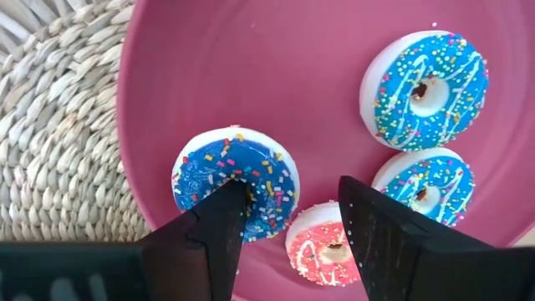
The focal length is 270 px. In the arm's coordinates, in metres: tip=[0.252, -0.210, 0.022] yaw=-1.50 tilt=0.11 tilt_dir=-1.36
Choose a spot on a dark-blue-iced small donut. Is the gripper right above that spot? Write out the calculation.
Dark-blue-iced small donut: at (269, 186)
Spot straight below the gripper: (292, 195)
Gap right in the image ≈ -0.010 m
Gap up in the image ≈ 0.010 m
Image right, in the arm's axes = (cos(yaw), sin(yaw)) = (cos(-1.50), sin(-1.50)) = (0.071, -0.997)
Image up, in the arm's axes = (-sin(yaw), cos(yaw)) = (0.997, 0.071)
Move = gap right × image right + gap up × image up = -0.010 × (0.071, -0.997) + 0.010 × (0.997, 0.071) = (0.009, 0.011) m
New position = tip + move = (0.252, -0.210) + (0.009, 0.011) = (0.261, -0.199) m
Length of the move = √(0.009² + 0.011²) = 0.014 m
Lined up (within 0.02 m)? 0.014 < 0.02, so yes
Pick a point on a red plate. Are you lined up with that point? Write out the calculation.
Red plate: at (276, 92)
Spot straight below the gripper: (292, 195)
Gap right in the image ≈ -0.005 m
Gap up in the image ≈ 0.039 m
Image right, in the arm's axes = (cos(yaw), sin(yaw)) = (cos(-1.50), sin(-1.50)) = (0.071, -0.997)
Image up, in the arm's axes = (-sin(yaw), cos(yaw)) = (0.997, 0.071)
Move = gap right × image right + gap up × image up = -0.005 × (0.071, -0.997) + 0.039 × (0.997, 0.071) = (0.039, 0.008) m
New position = tip + move = (0.252, -0.210) + (0.039, 0.008) = (0.291, -0.202) m
Length of the move = √(0.039² + 0.008²) = 0.040 m
Lined up (within 0.02 m)? 0.040 ≥ 0.02, so no
